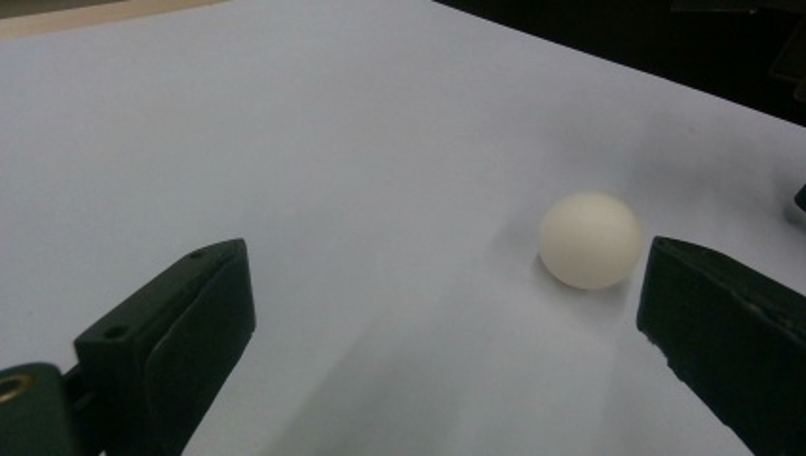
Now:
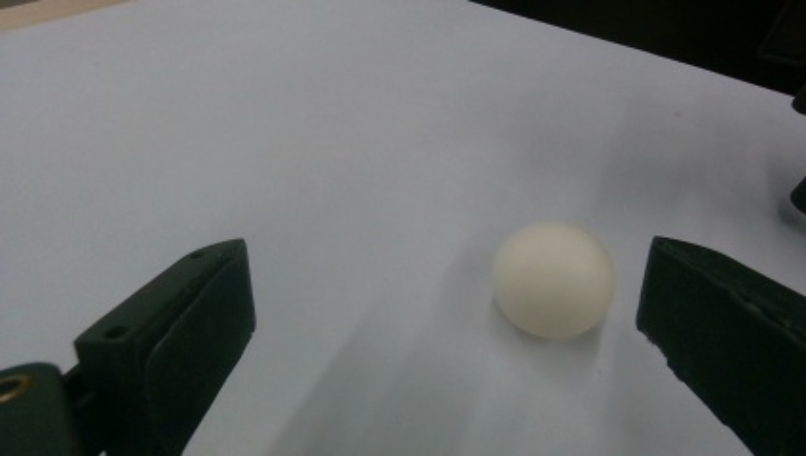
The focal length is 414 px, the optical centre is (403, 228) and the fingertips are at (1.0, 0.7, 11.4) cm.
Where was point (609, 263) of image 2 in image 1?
[639, 227]
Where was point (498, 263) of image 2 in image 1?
[545, 224]
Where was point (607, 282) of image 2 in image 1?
[637, 241]
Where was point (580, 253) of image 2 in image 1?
[616, 215]
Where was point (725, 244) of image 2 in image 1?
[734, 240]
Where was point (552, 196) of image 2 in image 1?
[582, 187]
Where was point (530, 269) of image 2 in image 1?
[574, 226]
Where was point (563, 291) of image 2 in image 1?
[601, 244]
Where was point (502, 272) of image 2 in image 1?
[548, 232]
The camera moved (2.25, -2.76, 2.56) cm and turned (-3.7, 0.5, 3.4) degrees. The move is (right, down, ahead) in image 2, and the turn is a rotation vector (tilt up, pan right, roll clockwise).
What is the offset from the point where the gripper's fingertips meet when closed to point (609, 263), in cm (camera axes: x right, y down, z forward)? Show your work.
In image 1: (639, 227)
Lens distortion: small
Corrected for the turn = (639, 227) rotated by (3.7, -0.5, -3.4) degrees = (634, 186)
Disparity in y = 186 − 263 = -77 px
Pixels from centre = 186 − 228 = -42 px
Depth = (focal length × move down − pixels from centre × move ahead) / disparity = (414 × (-2.76) − (-42) × 2.56) / (-77) = (-1142.64 − (-107.52)) / (-77) = -1035.12 / (-77) = 13.4 cm
Right of the camera = (x − centre x) × depth / focal length = (609 − 403) × 13.4 / 414 = 6.7 cm
Down from the camera = (y − centre y) × depth / focal length = (263 − 228) × 13.4 / 414 = 1.1 cm
From the fingertips = (right, down, depth) − fingertips = (6.7, 1.1, 13.4) − (1.0, 0.7, 11.4) = (5.7, 0.4, 2.0) cm
Between the fingers? no
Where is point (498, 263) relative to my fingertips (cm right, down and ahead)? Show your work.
In image 1: (545, 224)
Lens distortion: small
Corrected for the turn = (545, 224) rotated by (3.7, -0.5, -3.4) degrees = (540, 189)
Disparity in y = 189 − 263 = -74 px
Pixels from centre = 189 − 228 = -39 px
Depth = (focal length × move down − pixels from centre × move ahead) / disparity = (414 × (-2.76) − (-39) × 2.56) / (-74) = (-1142.64 − (-99.84)) / (-74) = -1042.8 / (-74) = 14.1 cm
Right of the camera = (x − centre x) × depth / focal length = (498 − 403) × 14.1 / 414 = 3.2 cm
Down from the camera = (y − centre y) × depth / focal length = (263 − 228) × 14.1 / 414 = 1.2 cm
From the fingertips = (right, down, depth) − fingertips = (3.2, 1.2, 14.1) − (1.0, 0.7, 11.4) = (2.2, 0.5, 2.7) cm
Between the fingers? no
